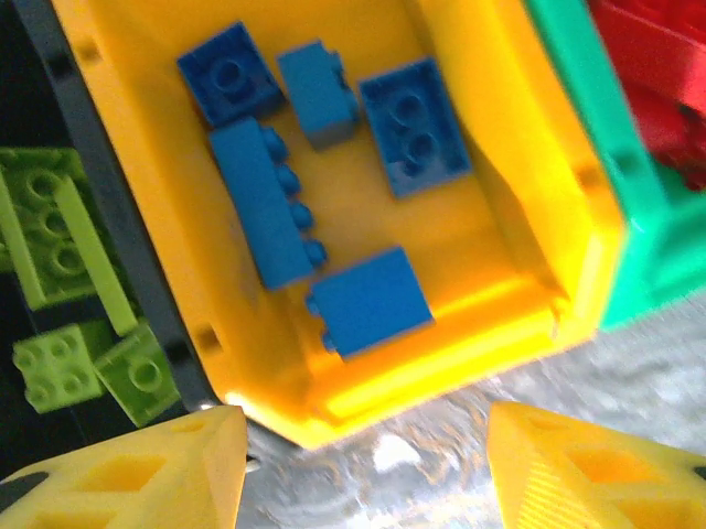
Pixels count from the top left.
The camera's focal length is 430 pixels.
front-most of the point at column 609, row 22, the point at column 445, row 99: point at column 609, row 22
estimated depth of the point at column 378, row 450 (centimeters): 20.2
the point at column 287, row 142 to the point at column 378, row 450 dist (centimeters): 14.7
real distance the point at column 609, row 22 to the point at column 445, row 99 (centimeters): 5.8
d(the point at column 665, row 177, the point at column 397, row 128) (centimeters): 11.7
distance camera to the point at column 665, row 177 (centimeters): 18.3
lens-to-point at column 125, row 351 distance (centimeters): 18.1
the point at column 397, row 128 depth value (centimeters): 17.2
